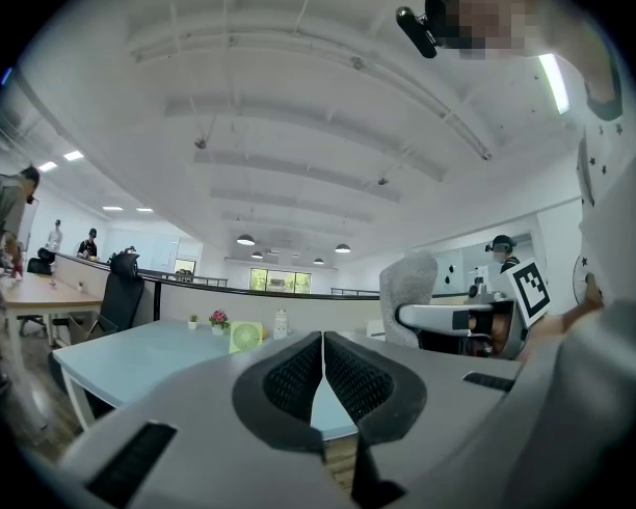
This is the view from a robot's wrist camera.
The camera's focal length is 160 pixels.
nearer the camera, pixel (378,161) or pixel (254,198):
Pixel (378,161).
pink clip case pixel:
Not in this picture.
small square fan position in the image:
(244,336)
